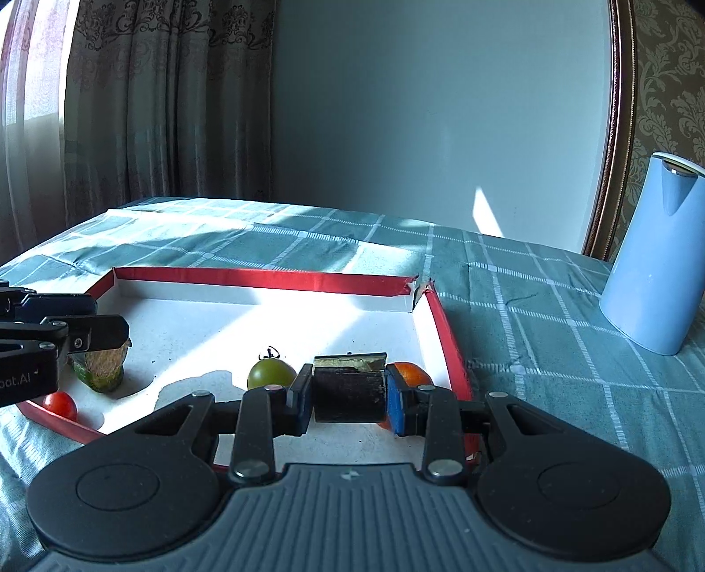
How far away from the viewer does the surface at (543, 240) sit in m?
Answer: 0.897 metres
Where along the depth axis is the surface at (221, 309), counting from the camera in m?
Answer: 0.291 metres
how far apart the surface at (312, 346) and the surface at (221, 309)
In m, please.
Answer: 0.099 metres
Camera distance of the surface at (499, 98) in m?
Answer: 0.797 metres
